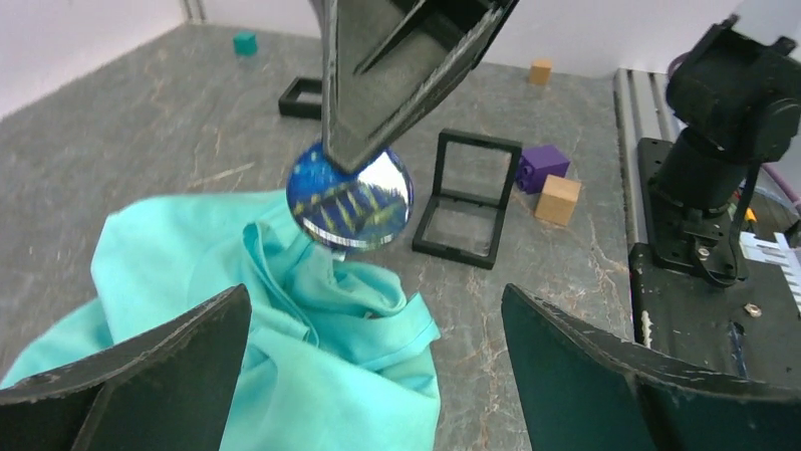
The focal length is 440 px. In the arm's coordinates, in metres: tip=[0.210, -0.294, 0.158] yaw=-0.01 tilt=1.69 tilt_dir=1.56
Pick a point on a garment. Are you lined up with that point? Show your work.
Garment: pixel (332, 421)
Where the gripper would land, going straight down: (382, 425)
Error right in the image ≈ -0.025 m
Error up in the image ≈ -0.001 m
Image right, in the arm's axes = (cos(yaw), sin(yaw)) = (cos(-0.01), sin(-0.01)) = (1.000, -0.010)
Image up, in the arm's axes = (-sin(yaw), cos(yaw)) = (0.010, 1.000)
Move = error right × image right + error up × image up = -0.025 × (1.000, -0.010) + (-0.001) × (0.010, 1.000) = (-0.025, -0.001) m
Target = tip + move = (0.210, -0.294) + (-0.025, -0.001) = (0.185, -0.295) m
Distance to move = √((-0.025)² + (-0.001)²) = 0.025 m
Lined up (within 0.02 m)? 0.025 ≥ 0.02, so no
